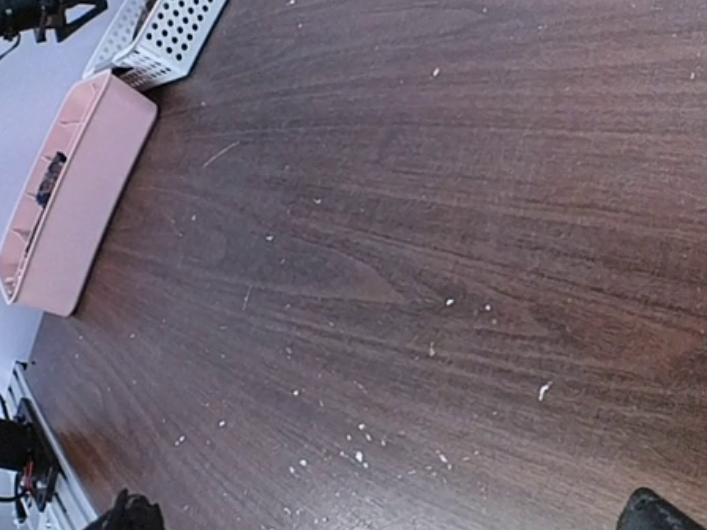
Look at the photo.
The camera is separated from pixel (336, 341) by 29.9 cm.
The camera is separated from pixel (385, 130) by 33.0 cm.
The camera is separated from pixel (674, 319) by 18.3 cm.
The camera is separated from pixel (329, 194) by 34.5 cm.
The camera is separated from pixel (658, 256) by 19.5 cm.
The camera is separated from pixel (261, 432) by 31.5 cm.
